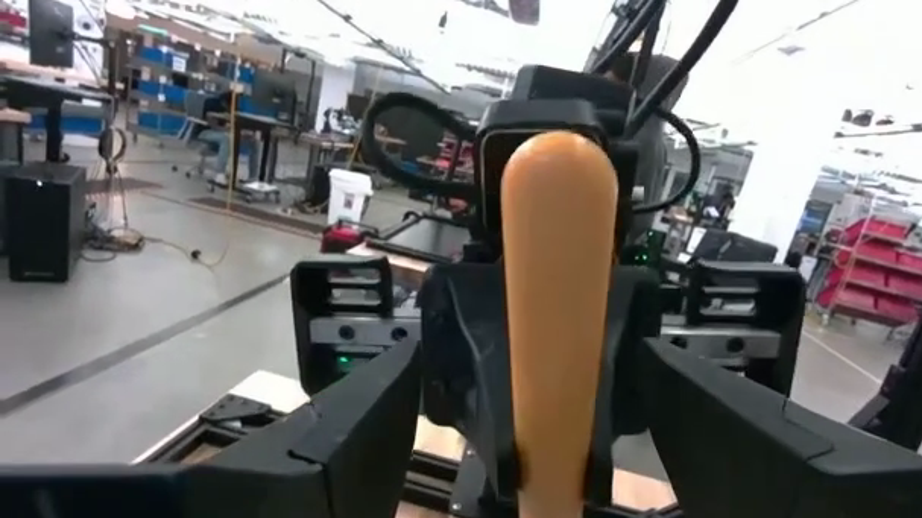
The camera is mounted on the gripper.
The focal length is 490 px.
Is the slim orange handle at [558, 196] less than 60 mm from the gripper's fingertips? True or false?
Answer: True.
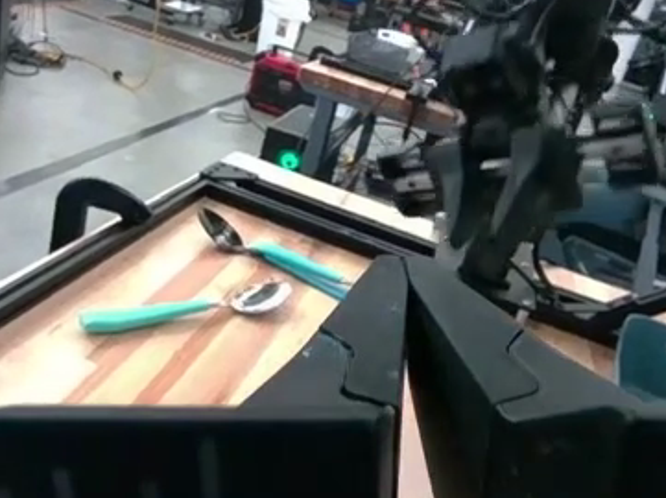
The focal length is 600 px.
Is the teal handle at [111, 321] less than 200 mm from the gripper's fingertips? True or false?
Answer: False.
